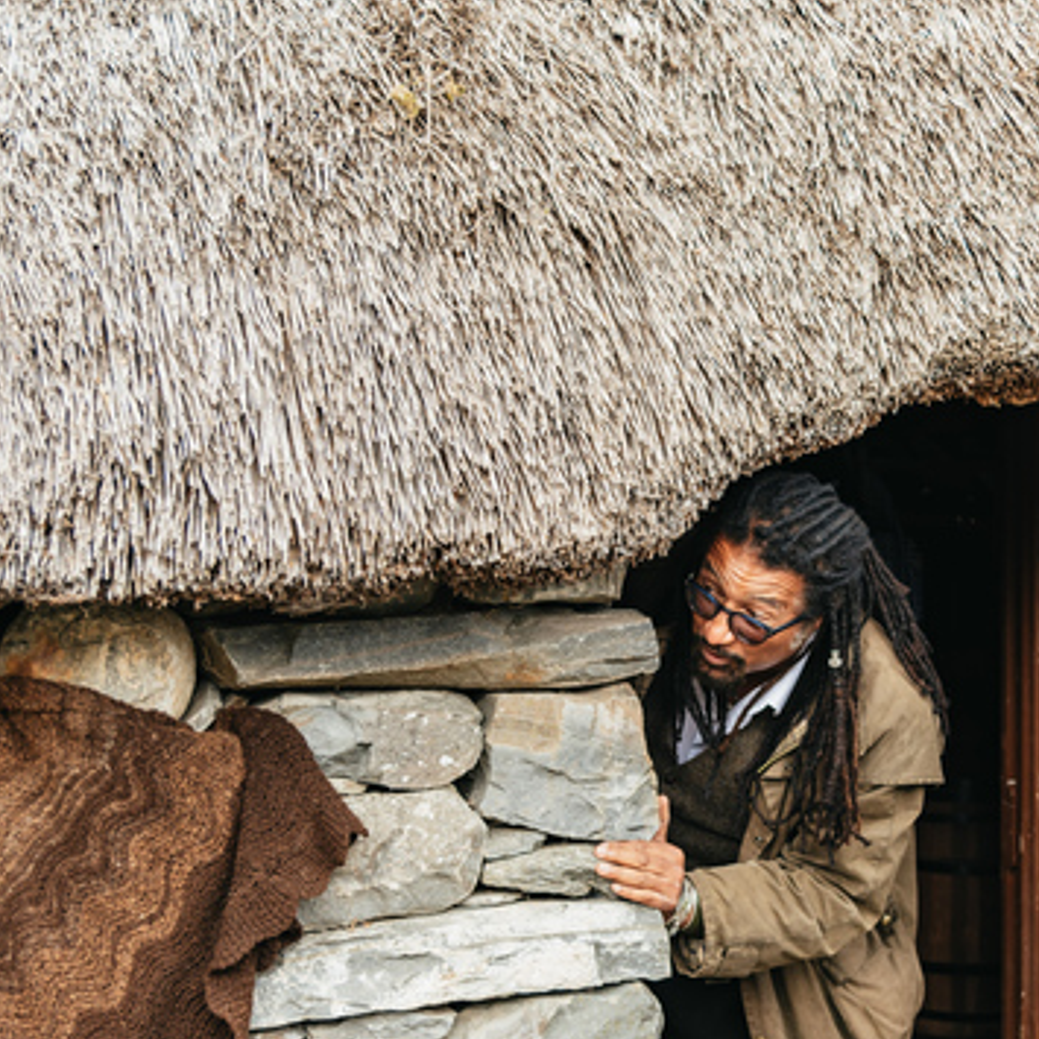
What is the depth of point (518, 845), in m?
2.637
